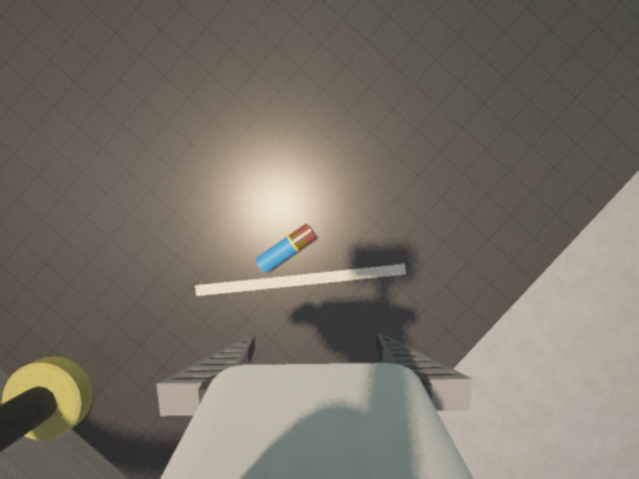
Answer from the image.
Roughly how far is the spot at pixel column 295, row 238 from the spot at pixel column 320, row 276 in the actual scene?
54 millimeters.
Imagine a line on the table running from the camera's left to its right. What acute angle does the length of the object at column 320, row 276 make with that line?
6°.
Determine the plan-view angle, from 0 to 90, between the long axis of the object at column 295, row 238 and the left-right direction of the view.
35°.
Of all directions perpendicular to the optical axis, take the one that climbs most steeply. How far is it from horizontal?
2°.
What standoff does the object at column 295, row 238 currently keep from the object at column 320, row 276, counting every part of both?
8 millimeters.
